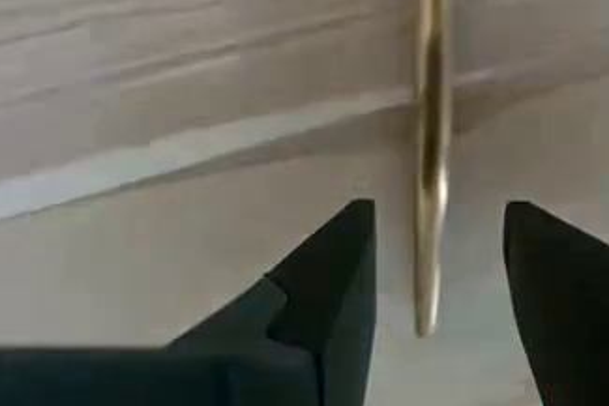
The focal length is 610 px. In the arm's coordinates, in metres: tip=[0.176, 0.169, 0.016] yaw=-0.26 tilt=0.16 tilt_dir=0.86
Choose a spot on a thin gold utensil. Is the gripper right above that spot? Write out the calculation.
Thin gold utensil: pixel (435, 8)
Spot straight below the gripper: (432, 192)
Offset right in the image ≈ 0.001 m
Offset up in the image ≈ 0.040 m
Image right, in the arm's axes = (cos(yaw), sin(yaw)) = (cos(-0.26), sin(-0.26)) = (0.966, -0.257)
Image up, in the arm's axes = (-sin(yaw), cos(yaw)) = (0.257, 0.966)
Move = offset right × image right + offset up × image up = 0.001 × (0.966, -0.257) + 0.040 × (0.257, 0.966) = (0.011, 0.038) m
Goal = tip + move = (0.176, 0.169) + (0.011, 0.038) = (0.187, 0.207) m
Distance to move = √(0.011² + 0.038²) = 0.040 m
Lined up (within 0.02 m)? 0.040 ≥ 0.02, so no
